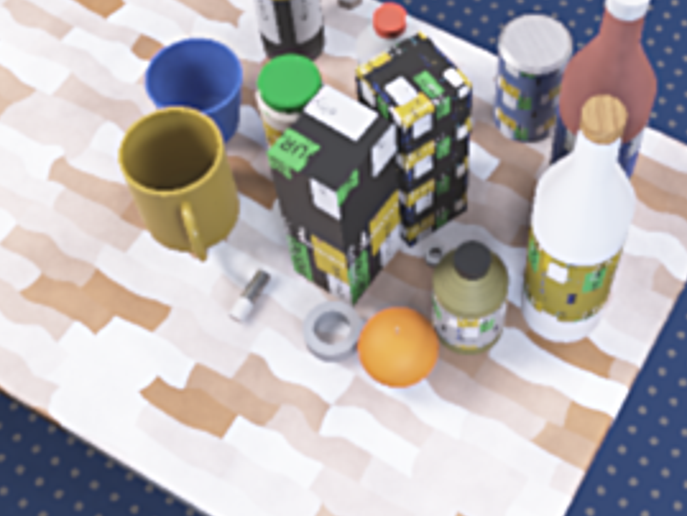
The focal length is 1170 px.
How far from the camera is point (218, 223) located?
3.499 ft

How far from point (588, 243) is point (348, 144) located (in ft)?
0.65

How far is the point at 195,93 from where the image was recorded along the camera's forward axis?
1.16m

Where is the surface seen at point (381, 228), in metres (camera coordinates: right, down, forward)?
(0.033, -0.025, 1.006)

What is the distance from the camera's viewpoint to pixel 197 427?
1012mm

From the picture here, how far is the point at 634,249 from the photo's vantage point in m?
1.06

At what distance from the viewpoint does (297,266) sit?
1057 mm

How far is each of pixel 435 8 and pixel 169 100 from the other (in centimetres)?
109.5

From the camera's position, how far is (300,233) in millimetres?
987

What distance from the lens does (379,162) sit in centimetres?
91.6

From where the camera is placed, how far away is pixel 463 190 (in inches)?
41.36

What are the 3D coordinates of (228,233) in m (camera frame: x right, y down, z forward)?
(-0.104, -0.023, 1.094)

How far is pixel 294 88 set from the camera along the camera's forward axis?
103.2 centimetres

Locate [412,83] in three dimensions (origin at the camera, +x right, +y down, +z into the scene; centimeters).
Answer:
(5.4, -13.7, 91.2)
